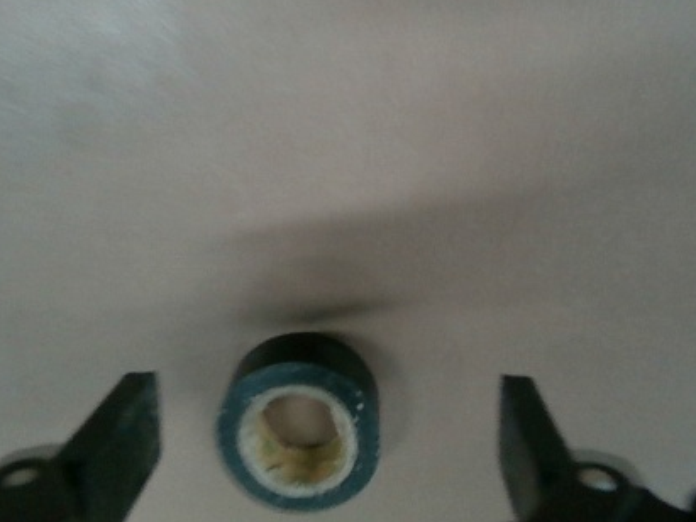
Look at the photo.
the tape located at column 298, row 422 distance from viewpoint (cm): 20.9
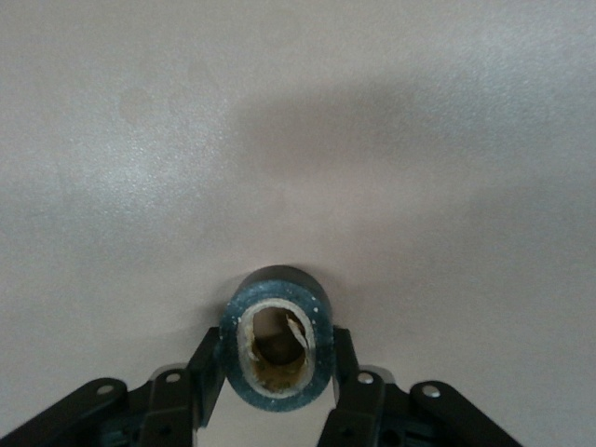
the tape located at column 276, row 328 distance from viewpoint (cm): 15.4
